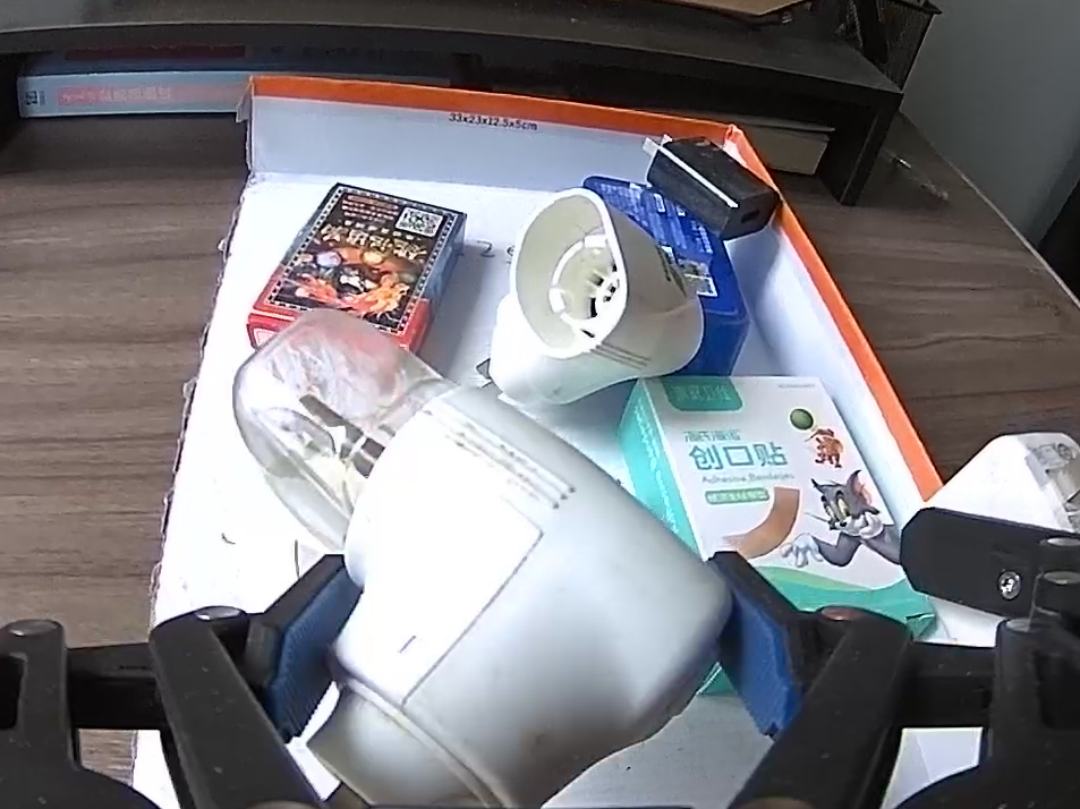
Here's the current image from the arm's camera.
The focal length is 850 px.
[request] Hey, can you tell me if the white plug-in vaporizer located at <533, 624> is narrower than 2 cm? Reply YES or NO.
[reply] NO
[request] Taking the orange-rimmed white box located at <482, 154> as the reference, is the white plug-in vaporizer located at <533, 624> farther or closer from the camera's point of view?
[reply] closer
[request] With respect to the image's vertical axis, is the orange-rimmed white box located at <482, 154> displaced down or up from the white plug-in vaporizer located at <533, 624>?
[reply] up
